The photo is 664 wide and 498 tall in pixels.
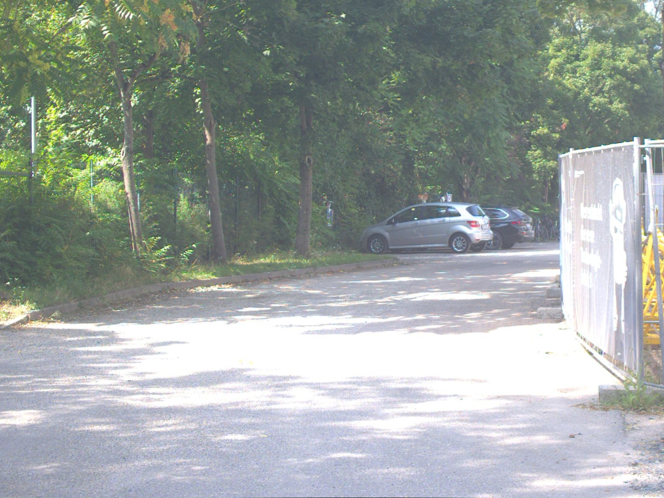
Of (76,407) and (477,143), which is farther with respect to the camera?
(477,143)

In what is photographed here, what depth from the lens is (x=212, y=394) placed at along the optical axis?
1161 cm

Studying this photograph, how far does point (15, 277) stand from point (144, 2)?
15.0 feet

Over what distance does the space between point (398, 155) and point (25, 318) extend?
28.2 metres

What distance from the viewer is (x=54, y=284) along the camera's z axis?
19.9m

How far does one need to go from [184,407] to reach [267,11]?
12.7 meters

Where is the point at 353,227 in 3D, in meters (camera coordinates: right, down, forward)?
(0.69, -0.67, 45.16)

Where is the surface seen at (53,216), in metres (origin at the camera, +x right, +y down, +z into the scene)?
(-4.09, -0.48, 20.93)

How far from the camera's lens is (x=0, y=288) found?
58.4ft

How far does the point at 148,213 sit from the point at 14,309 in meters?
6.67

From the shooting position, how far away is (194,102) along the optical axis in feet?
102

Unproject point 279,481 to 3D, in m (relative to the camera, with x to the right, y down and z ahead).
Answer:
(-0.29, 1.29, 7.98)

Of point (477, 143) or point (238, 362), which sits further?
point (477, 143)

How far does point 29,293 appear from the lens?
59.7 feet

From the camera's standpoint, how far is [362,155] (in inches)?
1751

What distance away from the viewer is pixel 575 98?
64.9 metres

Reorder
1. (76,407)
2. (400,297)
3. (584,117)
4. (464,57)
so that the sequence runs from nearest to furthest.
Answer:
(76,407), (400,297), (464,57), (584,117)

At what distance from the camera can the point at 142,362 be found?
1386 centimetres

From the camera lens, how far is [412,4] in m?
28.6

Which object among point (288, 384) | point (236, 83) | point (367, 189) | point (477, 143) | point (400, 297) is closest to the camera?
point (288, 384)

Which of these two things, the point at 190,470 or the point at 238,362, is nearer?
the point at 190,470

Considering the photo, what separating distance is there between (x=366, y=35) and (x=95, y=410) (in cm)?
1905

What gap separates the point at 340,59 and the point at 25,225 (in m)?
11.3
